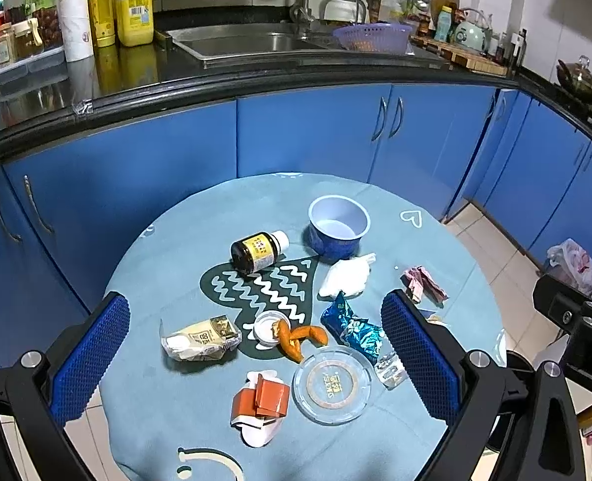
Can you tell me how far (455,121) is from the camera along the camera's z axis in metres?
0.861

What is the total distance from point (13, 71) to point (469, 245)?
1.855m

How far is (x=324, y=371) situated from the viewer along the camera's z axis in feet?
1.031

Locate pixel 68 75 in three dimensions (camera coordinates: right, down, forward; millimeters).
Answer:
(-428, -312, 399)

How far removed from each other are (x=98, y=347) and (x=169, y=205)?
446 mm

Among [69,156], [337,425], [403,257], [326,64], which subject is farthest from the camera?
[326,64]

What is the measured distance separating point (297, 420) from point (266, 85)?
0.458m

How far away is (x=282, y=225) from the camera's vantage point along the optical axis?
0.457 m

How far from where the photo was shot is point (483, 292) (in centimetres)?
41.2

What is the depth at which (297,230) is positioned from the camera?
0.455 meters

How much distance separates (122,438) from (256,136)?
0.479 meters

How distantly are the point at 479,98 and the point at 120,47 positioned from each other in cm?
114.7

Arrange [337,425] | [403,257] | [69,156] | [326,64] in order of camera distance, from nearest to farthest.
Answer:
[337,425], [69,156], [403,257], [326,64]

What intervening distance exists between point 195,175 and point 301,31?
25.97 inches

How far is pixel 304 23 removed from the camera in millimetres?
770

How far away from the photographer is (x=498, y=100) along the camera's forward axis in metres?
0.942

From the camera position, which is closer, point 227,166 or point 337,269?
point 337,269

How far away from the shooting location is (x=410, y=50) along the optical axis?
0.762 meters

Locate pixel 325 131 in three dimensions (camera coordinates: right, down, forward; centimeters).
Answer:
(6.1, -21.3, 57.6)

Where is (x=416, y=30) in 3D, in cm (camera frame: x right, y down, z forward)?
(60.5, -94.6, 110.2)

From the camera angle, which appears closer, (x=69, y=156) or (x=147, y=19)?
(x=69, y=156)

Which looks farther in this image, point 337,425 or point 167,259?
point 167,259

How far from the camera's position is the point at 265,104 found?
18.12 inches
